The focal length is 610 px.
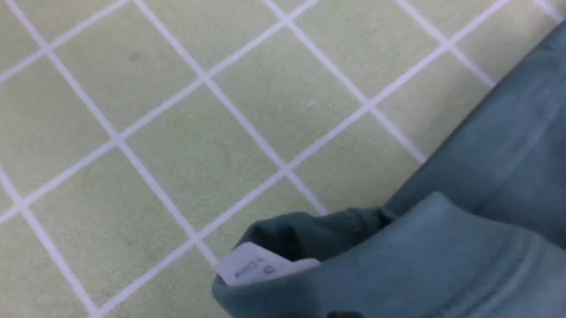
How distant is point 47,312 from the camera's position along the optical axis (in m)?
0.201

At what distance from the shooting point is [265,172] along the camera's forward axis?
0.209 meters

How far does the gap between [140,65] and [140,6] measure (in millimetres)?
27

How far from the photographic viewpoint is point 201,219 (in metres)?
0.206

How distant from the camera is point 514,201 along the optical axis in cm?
21.7

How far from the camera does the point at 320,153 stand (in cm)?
20.8

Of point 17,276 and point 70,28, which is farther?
point 70,28

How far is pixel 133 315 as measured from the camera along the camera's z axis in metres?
0.196

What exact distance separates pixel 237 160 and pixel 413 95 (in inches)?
2.56

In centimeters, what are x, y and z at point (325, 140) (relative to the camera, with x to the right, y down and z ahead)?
(1.5, -0.6, 21.0)

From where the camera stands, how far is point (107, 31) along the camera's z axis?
24.4cm

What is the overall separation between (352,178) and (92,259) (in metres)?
0.092

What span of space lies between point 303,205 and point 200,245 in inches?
1.45

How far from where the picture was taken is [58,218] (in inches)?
8.45

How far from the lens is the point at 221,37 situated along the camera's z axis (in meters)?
0.234

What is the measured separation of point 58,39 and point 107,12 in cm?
2.2

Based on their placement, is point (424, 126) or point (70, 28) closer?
point (424, 126)

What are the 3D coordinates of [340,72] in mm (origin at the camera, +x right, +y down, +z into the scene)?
(20, -31, 220)

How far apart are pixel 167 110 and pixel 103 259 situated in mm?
58

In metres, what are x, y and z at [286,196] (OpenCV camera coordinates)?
(0.001, 0.013, 0.204)
